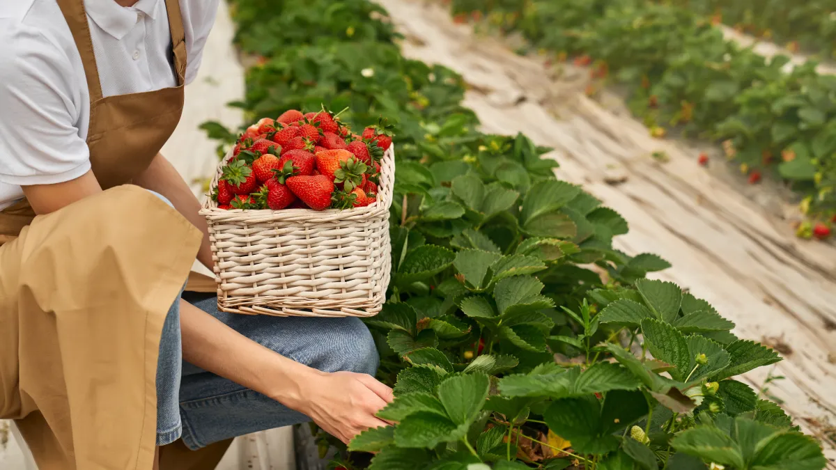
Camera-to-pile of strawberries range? It's 1.56 m away.
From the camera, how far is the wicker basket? That's 1.53 m.
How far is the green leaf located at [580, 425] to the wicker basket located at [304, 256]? My estimate is 0.44 m.
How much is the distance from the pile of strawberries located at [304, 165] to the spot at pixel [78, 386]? Around 0.43 m, point to point.
